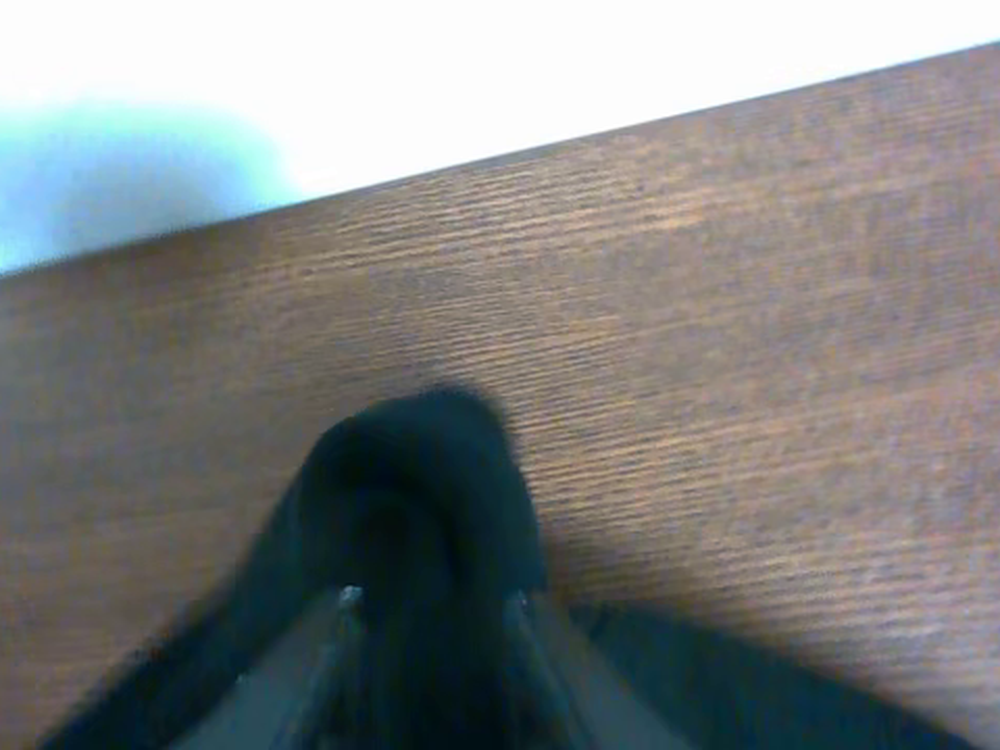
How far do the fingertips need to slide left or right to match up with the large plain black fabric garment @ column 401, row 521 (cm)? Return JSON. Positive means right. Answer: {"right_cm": -0.6}
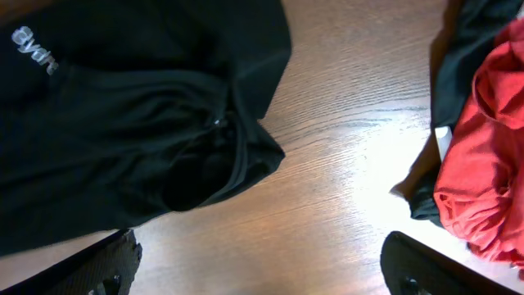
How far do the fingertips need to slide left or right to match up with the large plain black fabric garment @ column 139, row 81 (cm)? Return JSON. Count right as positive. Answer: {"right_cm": -9.1}
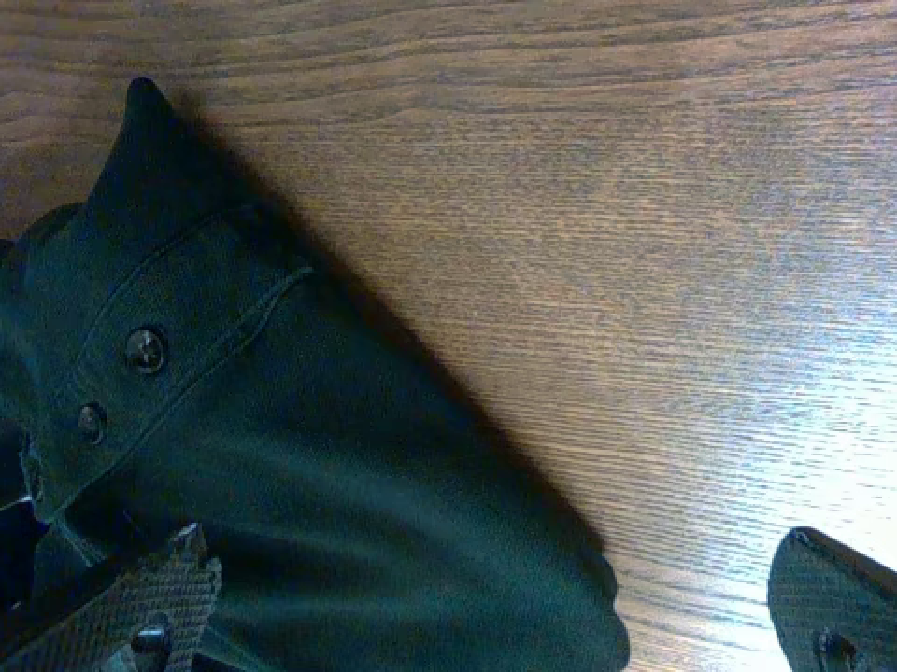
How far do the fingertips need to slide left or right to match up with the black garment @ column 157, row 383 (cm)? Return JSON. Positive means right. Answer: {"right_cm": -9.4}
